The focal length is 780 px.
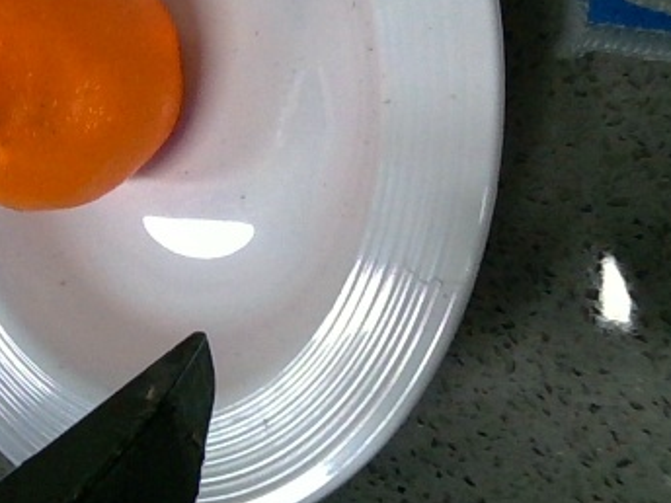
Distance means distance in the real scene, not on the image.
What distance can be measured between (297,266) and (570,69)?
0.083 meters

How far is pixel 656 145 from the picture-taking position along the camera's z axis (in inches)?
6.03

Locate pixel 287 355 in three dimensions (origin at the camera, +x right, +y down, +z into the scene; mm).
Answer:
(-11, 24, 189)

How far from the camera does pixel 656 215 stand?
0.157 metres

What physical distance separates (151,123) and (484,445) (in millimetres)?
115

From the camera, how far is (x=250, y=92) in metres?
0.206

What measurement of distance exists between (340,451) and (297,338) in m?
0.028

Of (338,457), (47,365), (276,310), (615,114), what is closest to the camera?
(615,114)

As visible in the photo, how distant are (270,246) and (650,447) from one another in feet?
0.343

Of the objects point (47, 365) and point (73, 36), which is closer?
point (73, 36)

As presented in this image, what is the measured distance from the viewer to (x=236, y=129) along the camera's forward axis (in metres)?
0.210

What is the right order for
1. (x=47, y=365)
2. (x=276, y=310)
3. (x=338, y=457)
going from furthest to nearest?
(x=47, y=365)
(x=276, y=310)
(x=338, y=457)

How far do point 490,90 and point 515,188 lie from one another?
3.8 cm

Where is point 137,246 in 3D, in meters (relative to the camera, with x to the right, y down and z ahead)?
(-0.056, -0.002, 0.234)

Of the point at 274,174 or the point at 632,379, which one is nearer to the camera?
the point at 632,379

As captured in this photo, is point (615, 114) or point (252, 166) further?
point (252, 166)

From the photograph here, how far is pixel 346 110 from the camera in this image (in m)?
0.186

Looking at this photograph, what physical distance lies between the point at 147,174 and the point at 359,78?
0.080 meters

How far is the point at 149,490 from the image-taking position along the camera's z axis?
0.291 ft

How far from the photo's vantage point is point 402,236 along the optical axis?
0.162 metres

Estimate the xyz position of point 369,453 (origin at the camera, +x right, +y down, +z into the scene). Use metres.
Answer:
(0.008, 0.043, 0.172)

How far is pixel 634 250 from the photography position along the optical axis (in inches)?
6.33

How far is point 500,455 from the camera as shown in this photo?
190mm
